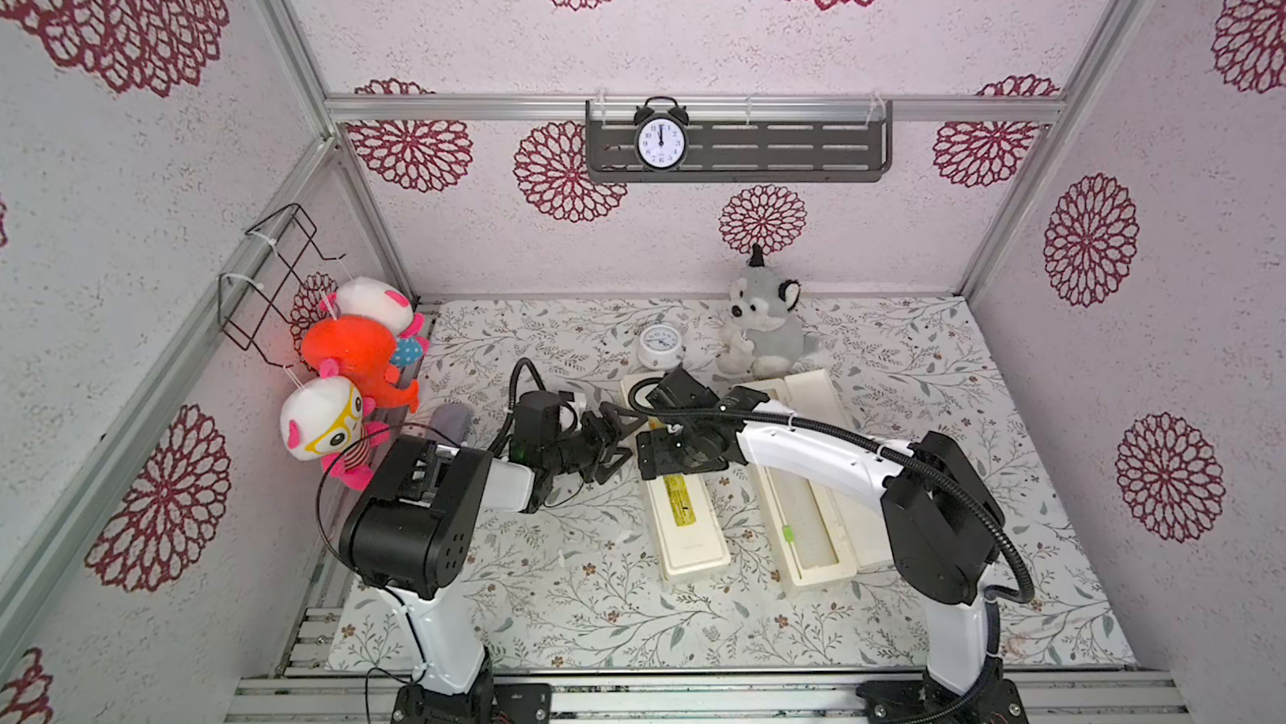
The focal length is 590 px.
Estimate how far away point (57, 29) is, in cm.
54.4
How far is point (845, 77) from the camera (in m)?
0.93
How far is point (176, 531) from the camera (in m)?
0.69
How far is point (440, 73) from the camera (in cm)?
91.9
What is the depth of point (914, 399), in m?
1.08
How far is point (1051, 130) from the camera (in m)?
0.97
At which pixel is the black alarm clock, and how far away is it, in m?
(660, 134), 0.911 m
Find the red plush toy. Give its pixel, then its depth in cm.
(361, 347), 89.0 cm
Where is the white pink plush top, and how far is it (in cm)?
(376, 300), 96.5 cm
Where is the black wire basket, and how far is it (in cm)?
(270, 253), 79.4 cm
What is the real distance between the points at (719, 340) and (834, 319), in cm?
24.6
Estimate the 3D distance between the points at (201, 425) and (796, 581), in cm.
78.3
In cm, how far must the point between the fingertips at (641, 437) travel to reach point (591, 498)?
12.6
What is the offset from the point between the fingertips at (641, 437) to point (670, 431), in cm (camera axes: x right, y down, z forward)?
4.6, -2.7, -12.5
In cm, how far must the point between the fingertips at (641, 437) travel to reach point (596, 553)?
18.9
